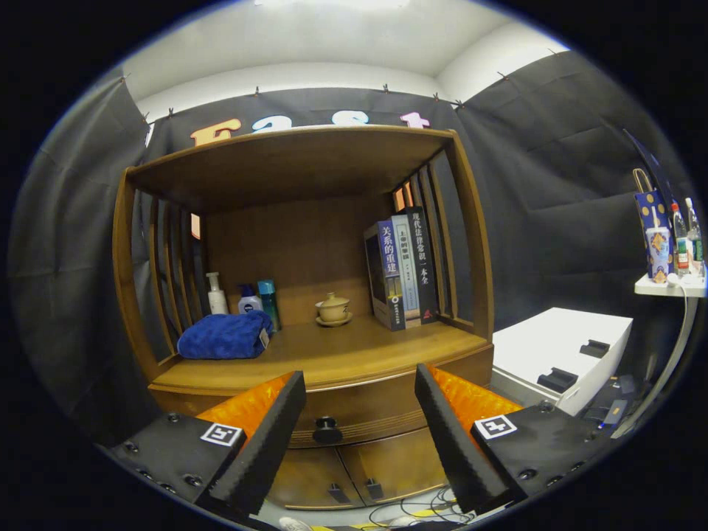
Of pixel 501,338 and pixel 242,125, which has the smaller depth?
pixel 501,338
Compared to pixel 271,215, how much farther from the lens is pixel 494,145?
49.9 cm
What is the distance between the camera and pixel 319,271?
72.9 cm
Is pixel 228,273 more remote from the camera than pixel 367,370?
yes
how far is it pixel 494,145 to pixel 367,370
167.9 cm
